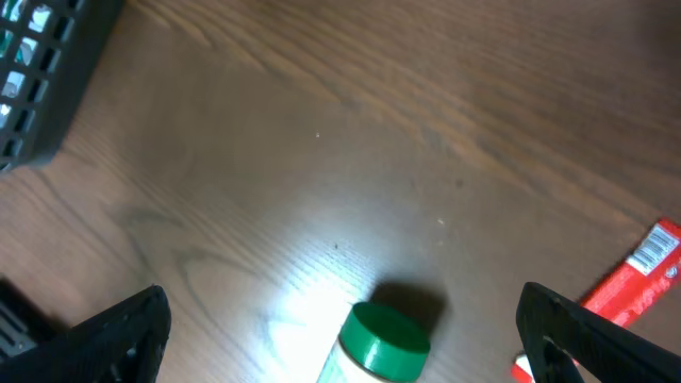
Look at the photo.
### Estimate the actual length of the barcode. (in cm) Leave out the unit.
3.2

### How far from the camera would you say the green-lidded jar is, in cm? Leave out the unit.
23.5

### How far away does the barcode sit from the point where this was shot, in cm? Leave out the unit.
23.7

